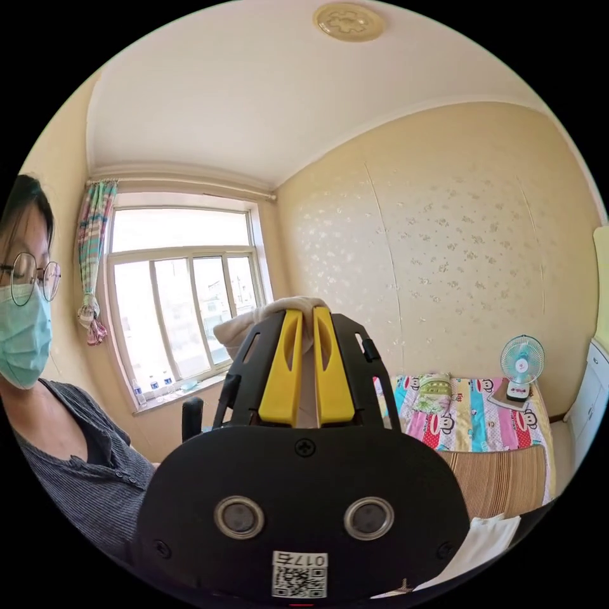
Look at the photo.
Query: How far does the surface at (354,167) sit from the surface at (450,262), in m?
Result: 1.205 m
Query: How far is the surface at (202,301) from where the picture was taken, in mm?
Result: 1671 mm
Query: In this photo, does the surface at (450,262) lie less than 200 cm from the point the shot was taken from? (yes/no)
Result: yes
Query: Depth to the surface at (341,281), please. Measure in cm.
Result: 175.0 cm
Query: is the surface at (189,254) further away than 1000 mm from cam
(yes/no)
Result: yes
